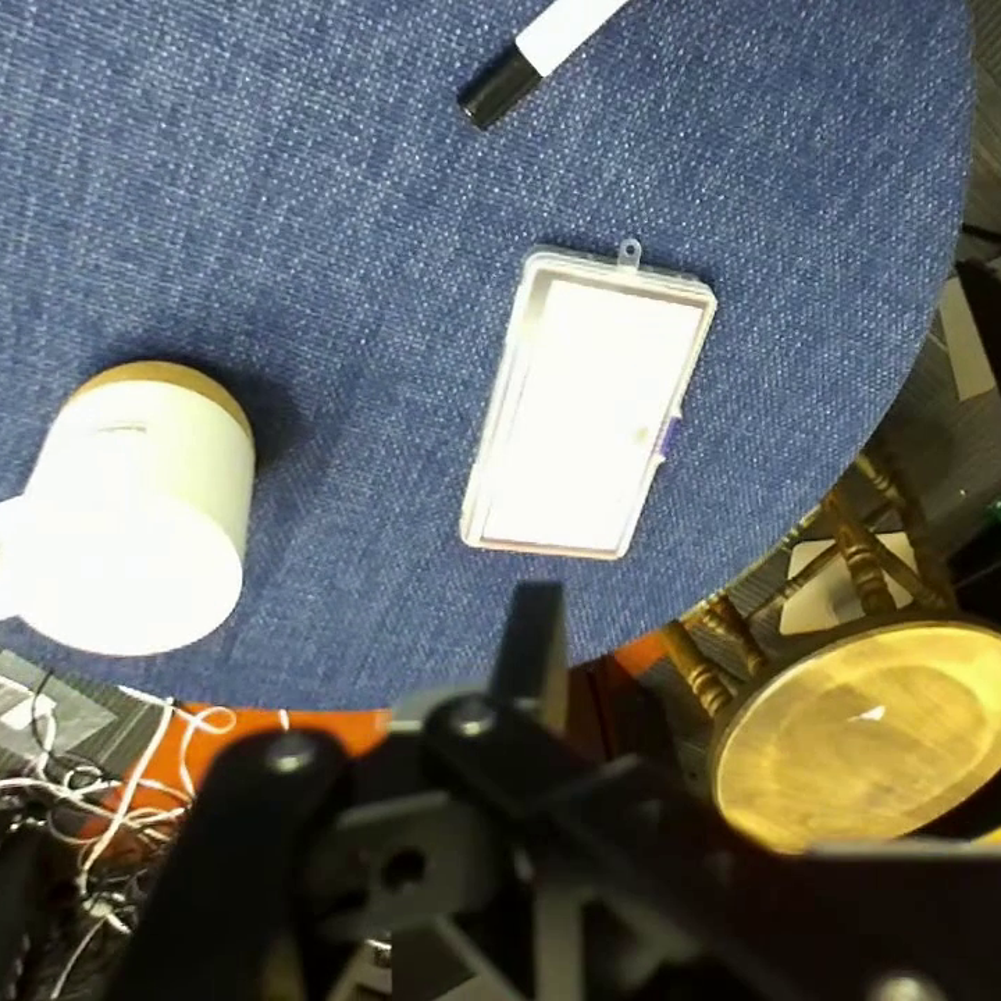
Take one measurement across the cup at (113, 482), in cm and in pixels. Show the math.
True span ≈ 12.8 cm
Edge pixels: (74, 646), (143, 361)
Span in pixels = sqrt((143 - 74)^2 + (646 - 361)^2) = 293 px
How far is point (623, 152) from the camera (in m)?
0.468
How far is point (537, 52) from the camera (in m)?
0.427
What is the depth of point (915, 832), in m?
1.242
